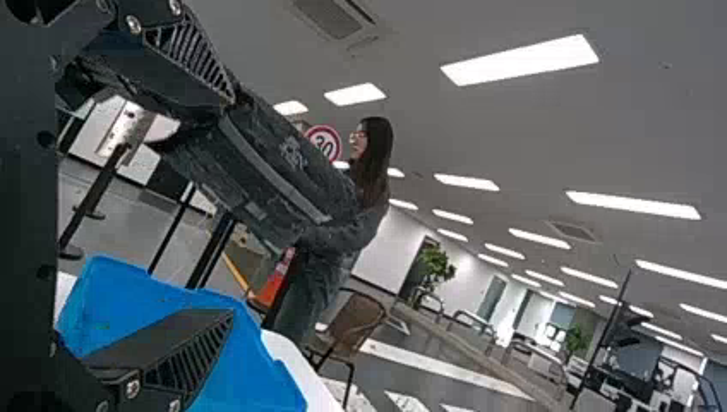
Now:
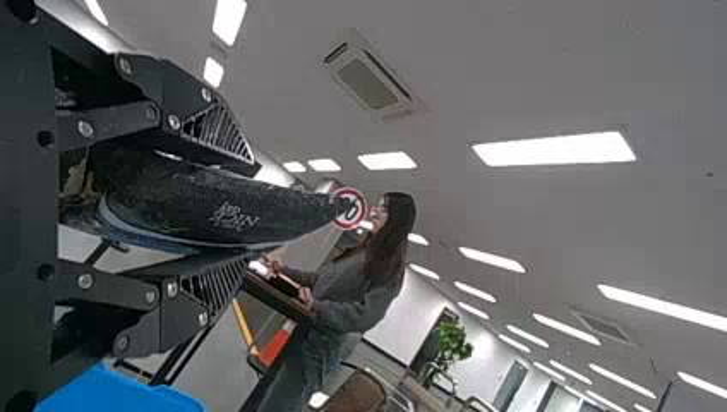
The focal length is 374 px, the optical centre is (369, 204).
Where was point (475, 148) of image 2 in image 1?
[444, 69]
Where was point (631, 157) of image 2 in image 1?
[594, 59]
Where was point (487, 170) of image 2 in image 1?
[457, 91]
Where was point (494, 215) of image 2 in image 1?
[466, 137]
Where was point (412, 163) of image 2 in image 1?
[381, 94]
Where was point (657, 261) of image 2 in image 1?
[619, 161]
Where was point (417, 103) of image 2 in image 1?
[382, 28]
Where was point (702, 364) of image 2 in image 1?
[656, 251]
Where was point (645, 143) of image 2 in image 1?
[606, 41]
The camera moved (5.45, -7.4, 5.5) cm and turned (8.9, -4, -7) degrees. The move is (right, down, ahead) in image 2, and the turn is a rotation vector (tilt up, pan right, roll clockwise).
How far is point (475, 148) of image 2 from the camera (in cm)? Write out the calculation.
Match in image 1: (444, 69)
Lens distortion: small
Without the rotation = (444, 69) rotated by (-8.9, 4, 7) degrees = (480, 141)
Parallax in y = 141 − 148 = -7 px, too small to triangulate
Depth ≈ 331.7 cm
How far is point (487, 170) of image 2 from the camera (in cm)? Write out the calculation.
Match in image 1: (457, 91)
Lens distortion: small
Without the rotation = (457, 91) rotated by (-8.9, 4, 7) degrees = (491, 163)
Parallax in y = 163 − 170 = -7 px, too small to triangulate
Depth ≈ 355.1 cm
